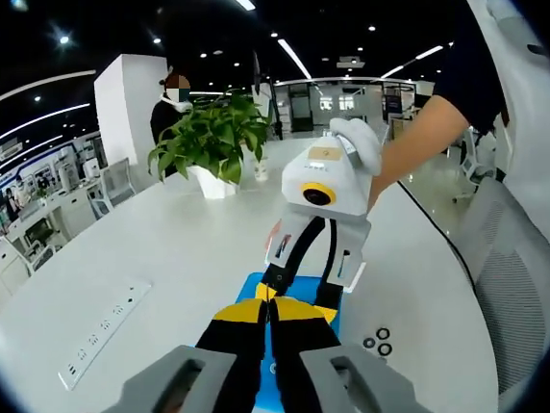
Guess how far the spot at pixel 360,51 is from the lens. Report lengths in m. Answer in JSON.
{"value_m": 3.478}
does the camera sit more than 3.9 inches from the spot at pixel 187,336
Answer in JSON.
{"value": true}
